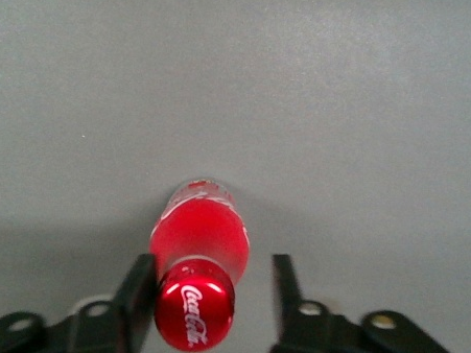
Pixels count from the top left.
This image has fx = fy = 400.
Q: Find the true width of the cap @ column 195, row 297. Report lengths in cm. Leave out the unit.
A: 2.5
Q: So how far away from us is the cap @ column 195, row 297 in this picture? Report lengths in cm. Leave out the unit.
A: 12.8
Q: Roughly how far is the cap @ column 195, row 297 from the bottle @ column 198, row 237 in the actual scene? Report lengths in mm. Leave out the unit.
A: 42
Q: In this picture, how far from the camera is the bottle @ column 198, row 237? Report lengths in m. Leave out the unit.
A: 0.169
